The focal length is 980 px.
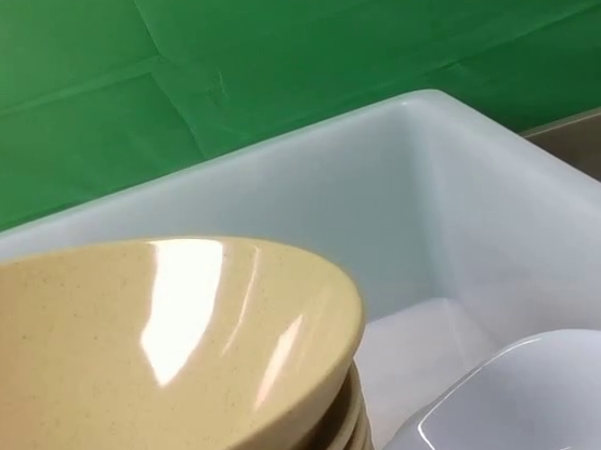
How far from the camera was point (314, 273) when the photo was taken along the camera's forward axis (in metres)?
0.367

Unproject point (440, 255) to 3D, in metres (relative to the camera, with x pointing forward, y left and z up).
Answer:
(0.666, -0.096, -0.021)

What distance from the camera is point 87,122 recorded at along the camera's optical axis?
659mm

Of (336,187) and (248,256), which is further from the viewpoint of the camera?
(336,187)

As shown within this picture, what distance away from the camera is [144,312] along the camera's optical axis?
1.359 ft

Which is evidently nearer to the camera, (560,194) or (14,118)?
(560,194)

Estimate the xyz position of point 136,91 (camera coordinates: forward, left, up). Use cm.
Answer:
(65.6, 10.7, 8.8)

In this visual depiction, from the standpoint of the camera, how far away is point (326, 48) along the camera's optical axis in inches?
26.22

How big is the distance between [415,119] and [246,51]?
0.123 metres

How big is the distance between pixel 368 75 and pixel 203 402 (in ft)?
1.177

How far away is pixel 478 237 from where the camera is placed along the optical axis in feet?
1.932

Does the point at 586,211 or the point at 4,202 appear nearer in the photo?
the point at 586,211

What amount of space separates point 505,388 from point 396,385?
0.864 feet

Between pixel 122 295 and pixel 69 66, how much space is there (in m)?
0.269

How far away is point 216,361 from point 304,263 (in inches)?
2.05

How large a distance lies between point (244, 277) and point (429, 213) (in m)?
0.284

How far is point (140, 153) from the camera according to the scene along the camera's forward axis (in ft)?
2.204

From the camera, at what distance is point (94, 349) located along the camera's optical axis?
0.412 m

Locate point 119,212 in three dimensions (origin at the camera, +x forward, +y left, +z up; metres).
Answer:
(0.620, 0.112, 0.008)

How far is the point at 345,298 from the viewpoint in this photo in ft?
1.121

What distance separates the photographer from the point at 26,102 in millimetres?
648
